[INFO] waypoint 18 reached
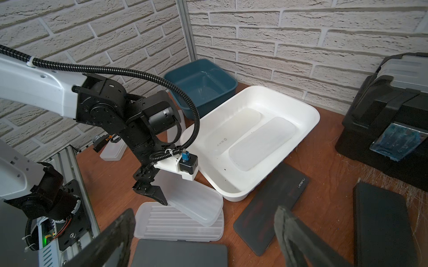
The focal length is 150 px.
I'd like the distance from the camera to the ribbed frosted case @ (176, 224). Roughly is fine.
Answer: Roughly 34 centimetres.
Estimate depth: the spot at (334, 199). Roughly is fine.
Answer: Roughly 33 centimetres.
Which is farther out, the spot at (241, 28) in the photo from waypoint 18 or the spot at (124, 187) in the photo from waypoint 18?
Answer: The spot at (241, 28) in the photo from waypoint 18.
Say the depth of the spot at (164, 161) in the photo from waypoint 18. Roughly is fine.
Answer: Roughly 29 centimetres.
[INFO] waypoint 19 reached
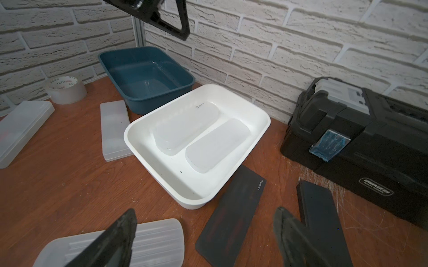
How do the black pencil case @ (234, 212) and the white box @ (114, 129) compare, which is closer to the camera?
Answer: The black pencil case.
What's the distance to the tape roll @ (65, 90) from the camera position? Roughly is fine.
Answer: Roughly 46 centimetres.
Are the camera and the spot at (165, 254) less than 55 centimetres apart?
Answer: Yes.
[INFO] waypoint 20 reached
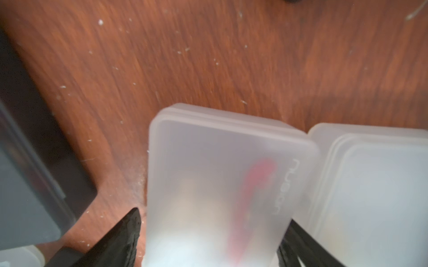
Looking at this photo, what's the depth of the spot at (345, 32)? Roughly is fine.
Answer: Roughly 7 centimetres.
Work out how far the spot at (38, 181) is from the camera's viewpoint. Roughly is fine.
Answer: Roughly 7 centimetres.
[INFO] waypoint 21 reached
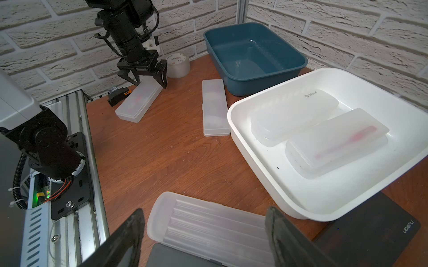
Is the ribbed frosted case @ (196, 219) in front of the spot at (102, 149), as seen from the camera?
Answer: Yes.
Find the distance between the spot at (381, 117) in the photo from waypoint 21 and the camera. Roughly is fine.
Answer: Roughly 33 centimetres.
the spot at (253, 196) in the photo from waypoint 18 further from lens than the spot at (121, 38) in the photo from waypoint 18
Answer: No.
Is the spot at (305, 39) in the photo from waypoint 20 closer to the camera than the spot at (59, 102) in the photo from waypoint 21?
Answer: Yes.
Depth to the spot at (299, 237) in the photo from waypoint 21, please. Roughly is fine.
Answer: Roughly 7 centimetres.
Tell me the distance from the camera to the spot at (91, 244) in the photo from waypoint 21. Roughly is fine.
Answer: Roughly 26 centimetres.
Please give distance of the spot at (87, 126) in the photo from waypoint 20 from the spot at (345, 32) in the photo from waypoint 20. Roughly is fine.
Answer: Roughly 14 centimetres.
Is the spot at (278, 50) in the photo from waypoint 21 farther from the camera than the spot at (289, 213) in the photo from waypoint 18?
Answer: Yes.
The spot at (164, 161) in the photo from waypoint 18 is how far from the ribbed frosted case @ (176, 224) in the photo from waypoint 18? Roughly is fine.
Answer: Roughly 15 centimetres.
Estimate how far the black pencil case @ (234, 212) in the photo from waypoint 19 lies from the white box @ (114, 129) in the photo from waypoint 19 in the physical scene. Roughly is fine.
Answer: Roughly 35 centimetres.
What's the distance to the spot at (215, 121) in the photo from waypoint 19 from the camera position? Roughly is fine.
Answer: Roughly 48 centimetres.
